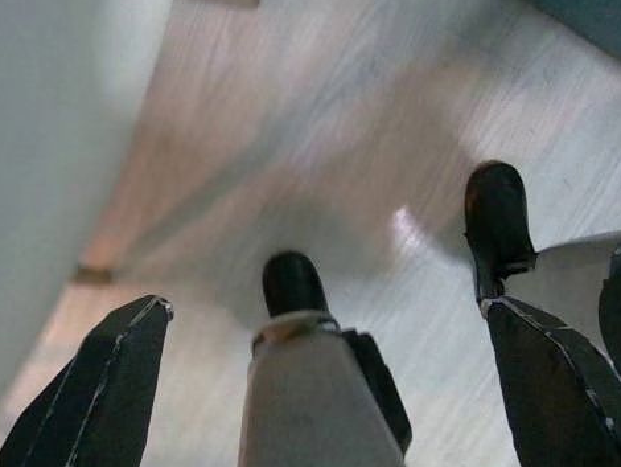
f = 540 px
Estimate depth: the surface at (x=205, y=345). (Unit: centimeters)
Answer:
I'd estimate 66.1 cm.
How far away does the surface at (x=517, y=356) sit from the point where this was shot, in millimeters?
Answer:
It's about 101 mm away.
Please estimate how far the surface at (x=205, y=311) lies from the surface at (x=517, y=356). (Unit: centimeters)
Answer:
roughly 58.5 cm
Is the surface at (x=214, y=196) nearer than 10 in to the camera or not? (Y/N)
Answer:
N.
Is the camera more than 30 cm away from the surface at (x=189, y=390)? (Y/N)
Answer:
Y.
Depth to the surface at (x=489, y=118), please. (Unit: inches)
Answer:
It's about 24.4 in away.
